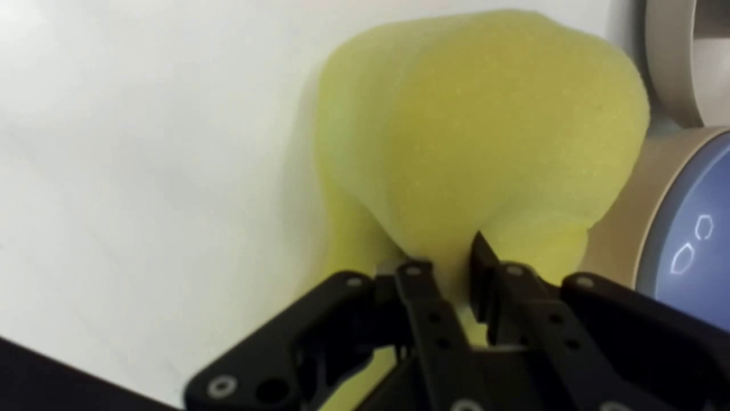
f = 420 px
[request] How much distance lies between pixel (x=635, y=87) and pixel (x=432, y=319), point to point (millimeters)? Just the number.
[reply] 104
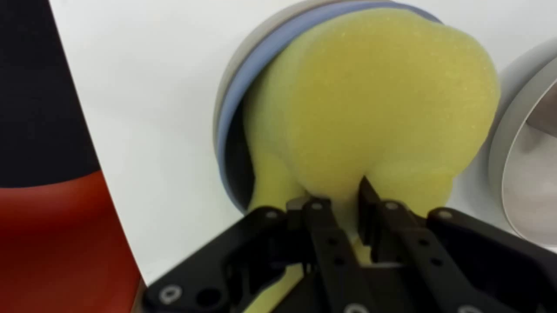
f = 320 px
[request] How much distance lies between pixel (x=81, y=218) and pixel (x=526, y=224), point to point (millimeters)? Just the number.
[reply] 659
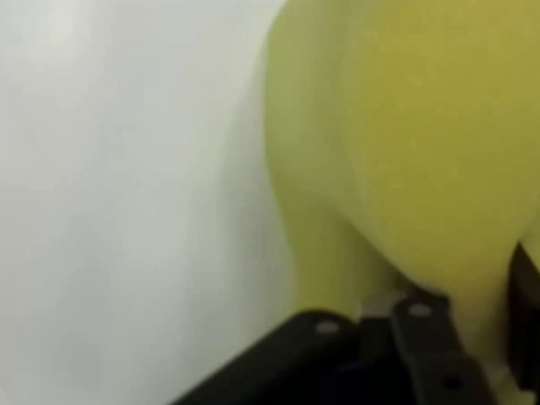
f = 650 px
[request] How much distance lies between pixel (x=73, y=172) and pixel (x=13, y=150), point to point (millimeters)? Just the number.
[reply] 14
